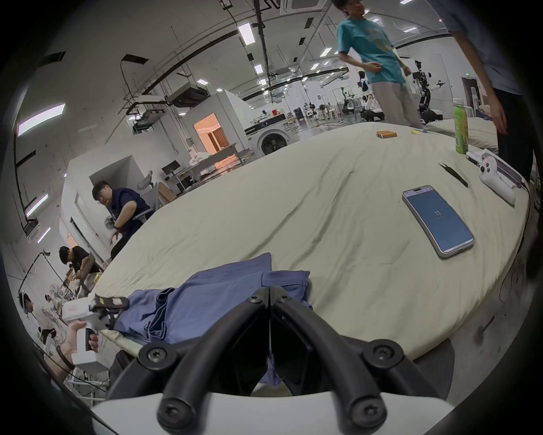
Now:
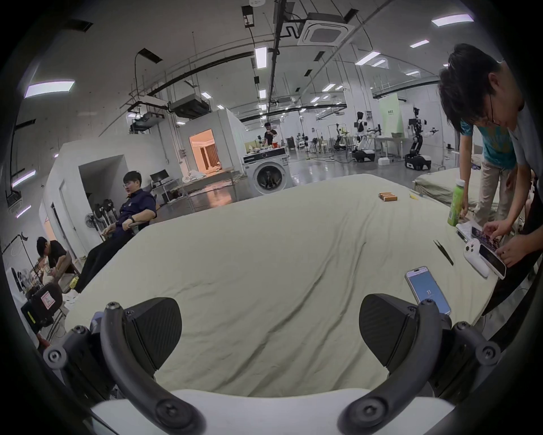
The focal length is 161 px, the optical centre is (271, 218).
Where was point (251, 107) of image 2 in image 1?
[251, 85]
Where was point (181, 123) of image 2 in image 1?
[182, 114]
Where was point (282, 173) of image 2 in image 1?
[286, 139]
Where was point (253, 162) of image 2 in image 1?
[255, 133]
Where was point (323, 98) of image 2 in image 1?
[323, 64]
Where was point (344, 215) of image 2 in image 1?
[335, 155]
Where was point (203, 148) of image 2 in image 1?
[210, 133]
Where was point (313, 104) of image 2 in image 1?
[314, 72]
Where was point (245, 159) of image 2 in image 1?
[246, 131]
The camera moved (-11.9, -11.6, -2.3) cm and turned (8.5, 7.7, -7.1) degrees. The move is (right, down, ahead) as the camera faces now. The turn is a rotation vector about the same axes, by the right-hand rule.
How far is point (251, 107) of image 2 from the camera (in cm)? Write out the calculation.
Match in image 1: (251, 85)
Lens distortion: too large to triangulate
Depth by eye ≈ 742.6 cm
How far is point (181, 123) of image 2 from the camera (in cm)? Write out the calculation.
Match in image 1: (182, 114)
Lens distortion: too large to triangulate
Depth by eye ≈ 572.8 cm
